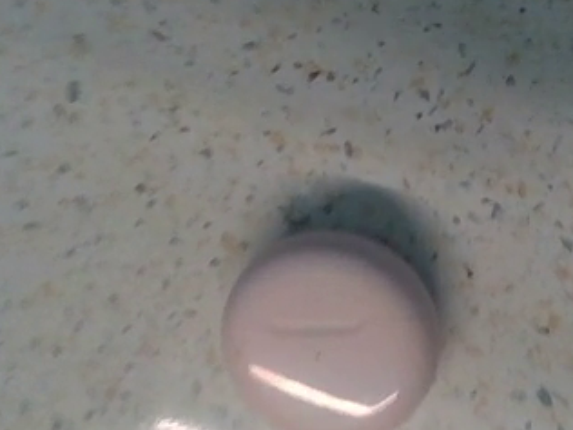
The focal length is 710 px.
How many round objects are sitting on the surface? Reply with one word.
One

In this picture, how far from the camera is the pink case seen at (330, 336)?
about 15 cm

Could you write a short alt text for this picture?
A glossy, pale pink round object rests on a speckled surface, casting a soft shadow.

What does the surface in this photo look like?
Pale with dark and tan speckles

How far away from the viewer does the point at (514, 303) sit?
about 16 cm

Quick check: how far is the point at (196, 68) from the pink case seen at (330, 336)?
about 7 cm

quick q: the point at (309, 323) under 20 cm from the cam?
yep

